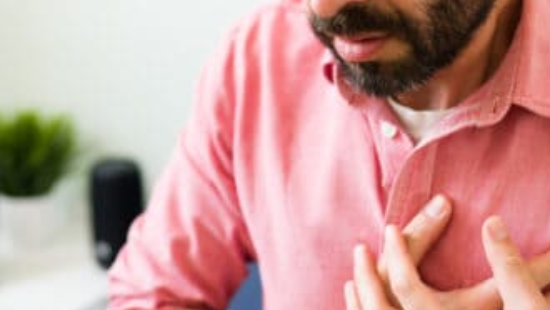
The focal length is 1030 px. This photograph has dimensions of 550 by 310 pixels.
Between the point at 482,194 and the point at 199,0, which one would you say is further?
the point at 199,0

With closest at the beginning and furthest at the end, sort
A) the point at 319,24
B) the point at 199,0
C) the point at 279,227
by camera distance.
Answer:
the point at 319,24
the point at 279,227
the point at 199,0

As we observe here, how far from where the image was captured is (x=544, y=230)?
0.99 meters

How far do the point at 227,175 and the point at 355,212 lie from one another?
0.58 feet

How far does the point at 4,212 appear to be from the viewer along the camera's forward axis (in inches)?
80.8

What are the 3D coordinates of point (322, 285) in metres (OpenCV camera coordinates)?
(0.05, 0.14, 1.12)

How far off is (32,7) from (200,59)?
406 millimetres

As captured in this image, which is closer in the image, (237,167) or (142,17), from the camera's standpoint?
(237,167)

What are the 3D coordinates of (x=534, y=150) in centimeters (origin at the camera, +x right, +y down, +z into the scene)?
(24, 0, 99)

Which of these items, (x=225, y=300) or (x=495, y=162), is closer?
(x=495, y=162)

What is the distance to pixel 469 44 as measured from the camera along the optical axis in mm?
966

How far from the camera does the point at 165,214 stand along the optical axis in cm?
121

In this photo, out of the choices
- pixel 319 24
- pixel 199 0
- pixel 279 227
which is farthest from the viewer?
pixel 199 0

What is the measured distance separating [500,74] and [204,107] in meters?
0.37

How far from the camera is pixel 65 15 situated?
80.1 inches

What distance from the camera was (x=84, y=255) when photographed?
6.72 feet

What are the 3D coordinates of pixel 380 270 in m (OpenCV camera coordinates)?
(0.10, 0.11, 1.02)

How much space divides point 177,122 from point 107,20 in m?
0.24

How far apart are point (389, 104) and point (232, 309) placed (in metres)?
0.70

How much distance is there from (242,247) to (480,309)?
35 cm

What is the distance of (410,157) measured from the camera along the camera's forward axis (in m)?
1.01

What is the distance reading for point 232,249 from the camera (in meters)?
1.21

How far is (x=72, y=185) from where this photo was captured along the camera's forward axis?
2161 millimetres
